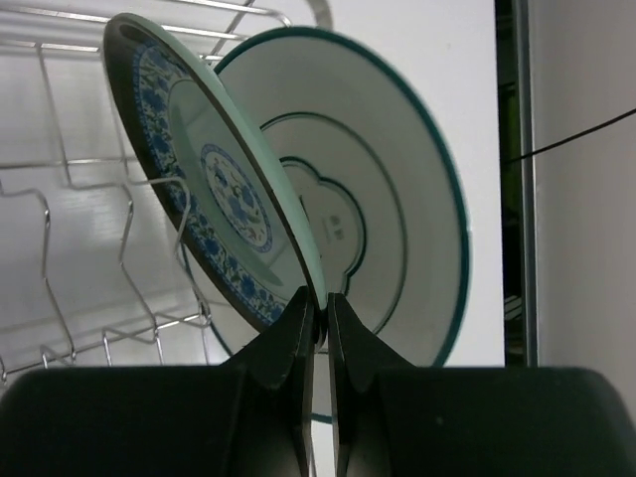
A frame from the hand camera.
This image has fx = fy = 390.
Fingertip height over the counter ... 16.7 cm
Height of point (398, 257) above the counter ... 16.5 cm
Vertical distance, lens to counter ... 28.7 cm
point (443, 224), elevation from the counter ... 19.4 cm
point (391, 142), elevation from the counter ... 17.1 cm
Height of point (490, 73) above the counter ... 0.0 cm
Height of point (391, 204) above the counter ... 16.3 cm
